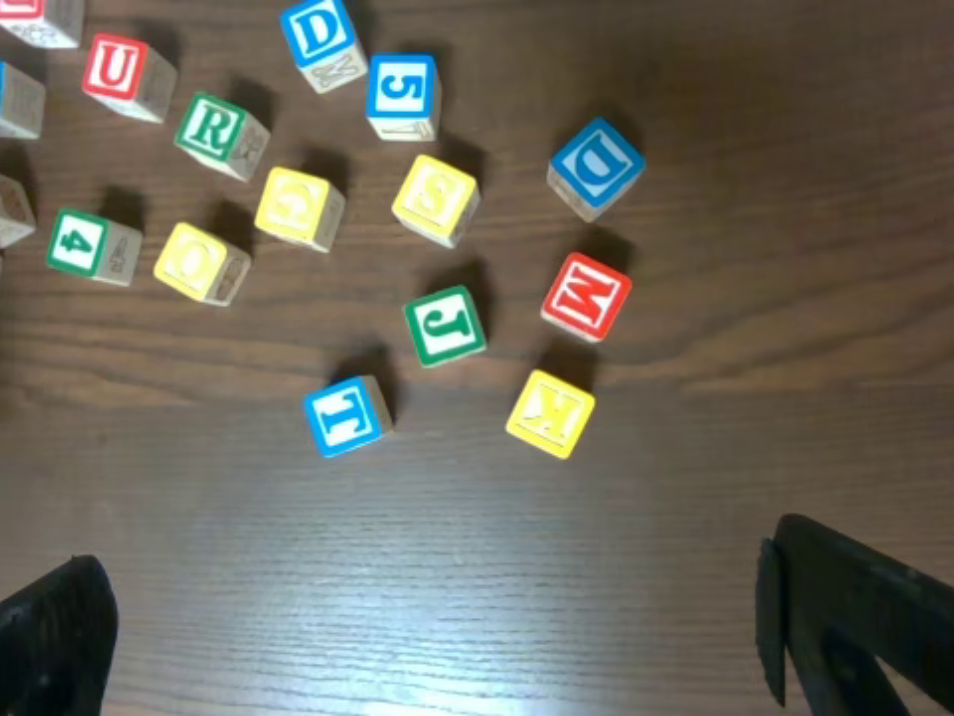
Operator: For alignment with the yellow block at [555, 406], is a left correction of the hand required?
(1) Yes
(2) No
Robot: (2) No
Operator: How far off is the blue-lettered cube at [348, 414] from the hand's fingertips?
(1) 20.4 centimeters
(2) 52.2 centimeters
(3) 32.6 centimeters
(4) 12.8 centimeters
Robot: (1) 20.4 centimeters
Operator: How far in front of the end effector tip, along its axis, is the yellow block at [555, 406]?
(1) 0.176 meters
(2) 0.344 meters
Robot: (1) 0.176 meters
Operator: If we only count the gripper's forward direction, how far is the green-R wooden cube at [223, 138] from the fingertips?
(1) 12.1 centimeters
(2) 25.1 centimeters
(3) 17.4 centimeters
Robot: (2) 25.1 centimeters
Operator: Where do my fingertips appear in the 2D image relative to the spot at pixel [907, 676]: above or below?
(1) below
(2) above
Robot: (2) above
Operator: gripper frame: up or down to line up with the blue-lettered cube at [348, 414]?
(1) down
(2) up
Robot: (1) down
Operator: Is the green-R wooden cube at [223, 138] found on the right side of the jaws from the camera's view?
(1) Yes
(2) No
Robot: (2) No
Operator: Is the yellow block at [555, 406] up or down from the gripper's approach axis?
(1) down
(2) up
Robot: (1) down
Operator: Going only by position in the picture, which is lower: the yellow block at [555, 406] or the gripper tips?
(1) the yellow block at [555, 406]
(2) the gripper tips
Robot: (2) the gripper tips
